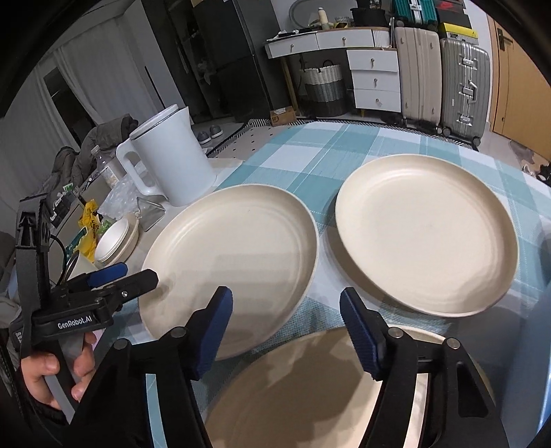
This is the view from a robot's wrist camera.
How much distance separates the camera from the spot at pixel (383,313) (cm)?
About 15.3 centimeters
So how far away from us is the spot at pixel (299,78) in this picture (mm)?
About 1605 millimeters
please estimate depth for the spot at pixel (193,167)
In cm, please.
About 47.6 centimeters
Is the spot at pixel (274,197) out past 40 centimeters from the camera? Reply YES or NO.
NO
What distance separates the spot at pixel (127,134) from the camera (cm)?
About 115.9 centimeters
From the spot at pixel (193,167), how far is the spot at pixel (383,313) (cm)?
About 51.0 centimeters
